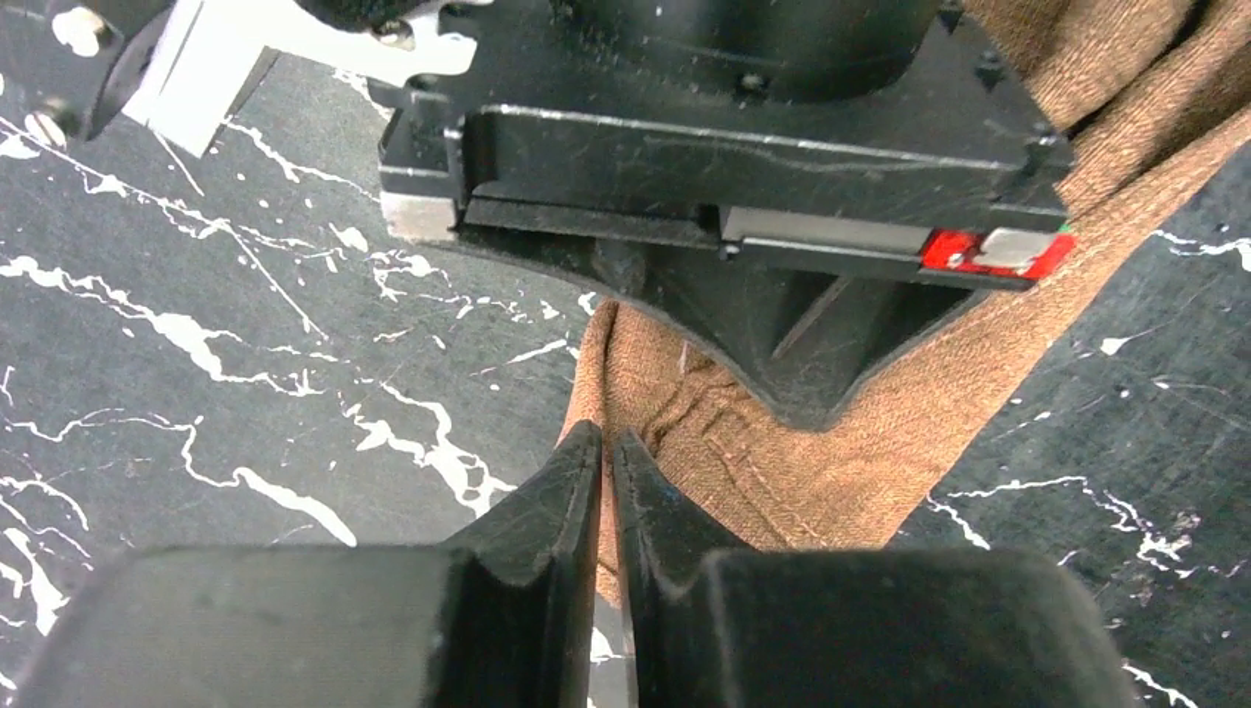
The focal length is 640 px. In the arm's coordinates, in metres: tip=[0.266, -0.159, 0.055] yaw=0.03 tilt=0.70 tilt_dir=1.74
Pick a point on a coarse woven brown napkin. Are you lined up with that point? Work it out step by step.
Coarse woven brown napkin: at (1135, 67)
Going straight down, the gripper lands at: (616, 405)
Gap right in the picture ≈ 0.111 m
Gap up in the picture ≈ 0.082 m
Picture right, in the arm's axes = (cos(yaw), sin(yaw)) = (cos(0.03), sin(0.03)) = (1.000, 0.030)
Picture up, in the arm's axes = (-sin(yaw), cos(yaw)) = (-0.030, 1.000)
Move = gap right × picture right + gap up × picture up = 0.111 × (1.000, 0.030) + 0.082 × (-0.030, 1.000) = (0.109, 0.085) m
Goal = tip + move = (0.266, -0.159) + (0.109, 0.085) = (0.375, -0.074) m
Distance to move = √(0.109² + 0.085²) = 0.138 m
Lined up (within 0.02 m)? 0.138 ≥ 0.02, so no
